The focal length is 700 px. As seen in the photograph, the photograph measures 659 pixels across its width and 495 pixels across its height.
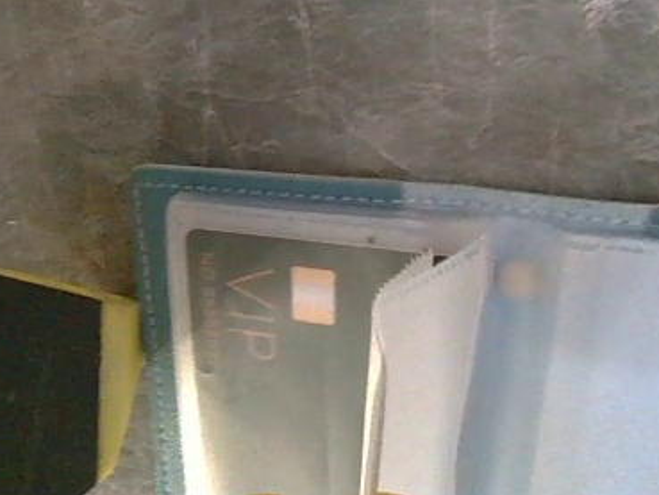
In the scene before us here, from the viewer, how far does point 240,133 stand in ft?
0.458

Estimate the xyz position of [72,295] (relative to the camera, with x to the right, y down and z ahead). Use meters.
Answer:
(-0.044, 0.008, 0.120)

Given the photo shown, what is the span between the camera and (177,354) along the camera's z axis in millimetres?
154

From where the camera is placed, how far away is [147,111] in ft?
0.475

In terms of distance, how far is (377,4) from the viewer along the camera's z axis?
124 mm

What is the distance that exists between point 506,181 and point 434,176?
13mm

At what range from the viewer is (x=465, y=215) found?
0.129 meters

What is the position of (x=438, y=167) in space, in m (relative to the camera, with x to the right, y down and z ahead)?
(0.020, -0.015, 0.129)

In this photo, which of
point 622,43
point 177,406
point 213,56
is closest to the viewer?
point 622,43

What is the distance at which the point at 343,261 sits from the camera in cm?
13.5

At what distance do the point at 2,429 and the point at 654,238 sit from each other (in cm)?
11.3

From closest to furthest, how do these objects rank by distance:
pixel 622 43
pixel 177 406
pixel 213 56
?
pixel 622 43 < pixel 213 56 < pixel 177 406

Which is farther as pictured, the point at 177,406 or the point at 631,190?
the point at 177,406

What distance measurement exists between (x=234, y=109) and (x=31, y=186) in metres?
0.056

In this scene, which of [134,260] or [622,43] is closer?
[622,43]

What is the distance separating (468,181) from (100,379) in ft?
0.253

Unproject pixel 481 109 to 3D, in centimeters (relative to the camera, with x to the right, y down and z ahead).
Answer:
(2.7, -2.4, 12.3)

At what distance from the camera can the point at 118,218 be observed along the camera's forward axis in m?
0.155

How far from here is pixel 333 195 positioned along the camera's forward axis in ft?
0.447

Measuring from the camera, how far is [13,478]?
0.113 metres

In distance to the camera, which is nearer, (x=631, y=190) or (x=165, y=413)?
(x=631, y=190)
